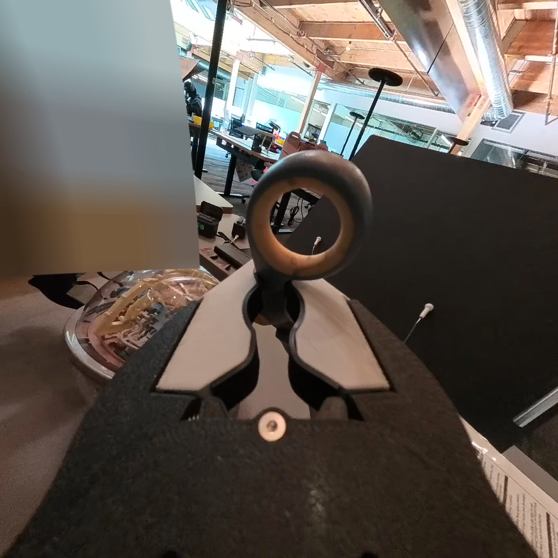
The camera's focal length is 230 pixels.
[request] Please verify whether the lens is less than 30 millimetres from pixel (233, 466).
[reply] No
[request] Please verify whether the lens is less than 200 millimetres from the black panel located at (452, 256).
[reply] No
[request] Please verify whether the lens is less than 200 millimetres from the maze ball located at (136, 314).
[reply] No
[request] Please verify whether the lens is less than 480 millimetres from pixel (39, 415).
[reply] Yes
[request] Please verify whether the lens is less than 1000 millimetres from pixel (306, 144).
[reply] No
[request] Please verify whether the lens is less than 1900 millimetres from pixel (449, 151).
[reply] No
